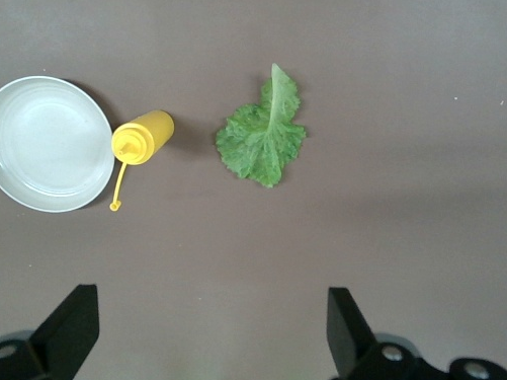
Sliding the yellow squeeze bottle at column 140, row 137 straight sideways in the image until it meets the leaf, which direction would it travel: left or right?
=> right
Asked to hand over the left-hand one of the two as seen in the picture, which would you give, the yellow squeeze bottle at column 140, row 137 or the leaf?
=> the yellow squeeze bottle
